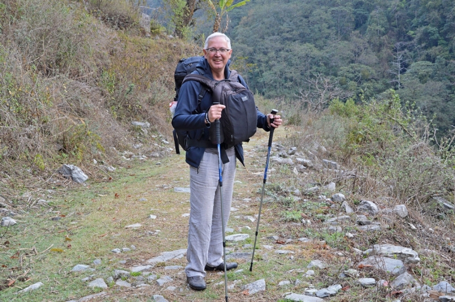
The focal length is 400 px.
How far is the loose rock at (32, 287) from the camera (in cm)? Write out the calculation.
Endpoints: (19, 292), (42, 283)
Actual size ≈ 20.8 cm
Size in the image = sqrt((42 - 19)^2 + (292 - 283)^2) = 25 px
Distance = focal length * actual size / size in the image = 400 * 20.8 / 25 = 332.8 cm
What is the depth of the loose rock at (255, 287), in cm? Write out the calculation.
Endpoints: (243, 290), (265, 283)
Actual size ≈ 19.2 cm
Size in the image = sqrt((265 - 243)^2 + (290 - 283)^2) = 23 px
Distance = focal length * actual size / size in the image = 400 * 19.2 / 23 = 333.9 cm
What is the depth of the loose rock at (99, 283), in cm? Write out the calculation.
Endpoints: (88, 284), (107, 286)
Actual size ≈ 16.2 cm
Size in the image = sqrt((107 - 88)^2 + (286 - 284)^2) = 19 px
Distance = focal length * actual size / size in the image = 400 * 16.2 / 19 = 341.1 cm
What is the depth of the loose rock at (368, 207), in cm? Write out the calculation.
Endpoints: (358, 205), (378, 211)
Actual size ≈ 26.9 cm
Size in the image = sqrt((378 - 358)^2 + (211 - 205)^2) = 21 px
Distance = focal length * actual size / size in the image = 400 * 26.9 / 21 = 512.4 cm
